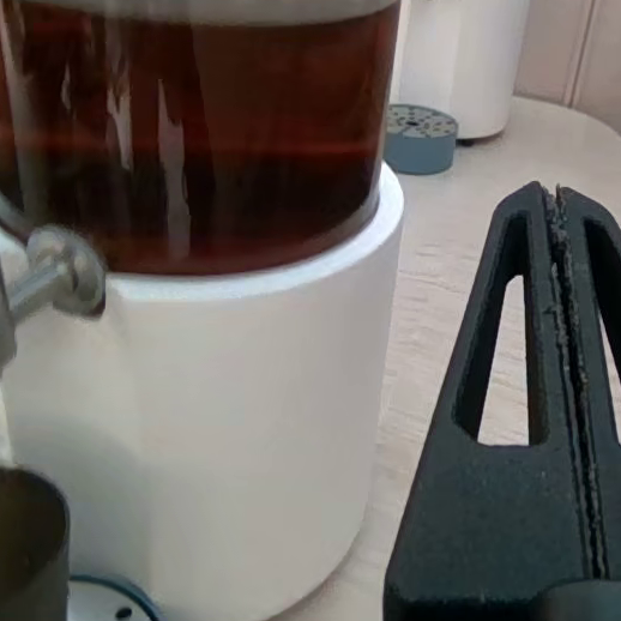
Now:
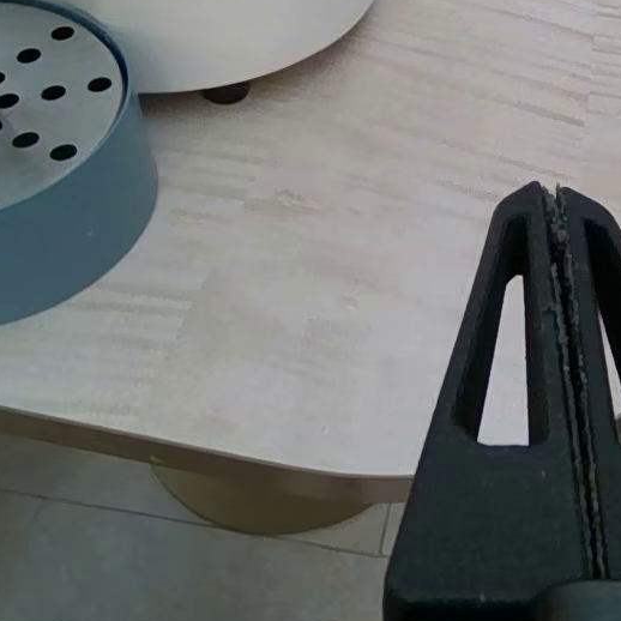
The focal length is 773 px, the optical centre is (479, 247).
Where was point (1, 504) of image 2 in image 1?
out of view
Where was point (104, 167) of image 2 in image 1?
out of view
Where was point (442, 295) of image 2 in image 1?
out of view
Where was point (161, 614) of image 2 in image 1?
out of view
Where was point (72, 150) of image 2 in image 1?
out of view
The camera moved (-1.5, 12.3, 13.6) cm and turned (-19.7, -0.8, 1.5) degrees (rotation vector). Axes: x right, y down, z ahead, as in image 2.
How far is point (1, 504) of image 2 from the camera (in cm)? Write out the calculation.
In image 1: out of view, so can't triangulate
Estimated depth ≈ 93.3 cm
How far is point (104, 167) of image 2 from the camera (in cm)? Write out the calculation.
In image 1: out of view, so can't triangulate
Estimated depth ≈ 25.4 cm
